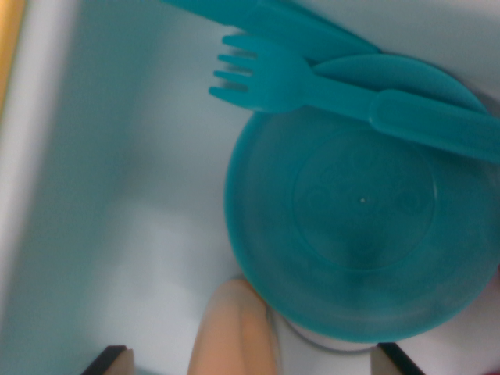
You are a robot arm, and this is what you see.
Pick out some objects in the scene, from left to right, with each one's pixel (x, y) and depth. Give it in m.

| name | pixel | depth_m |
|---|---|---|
| teal plastic fork | [280, 80] | 0.161 |
| teal plastic plate | [349, 230] | 0.175 |

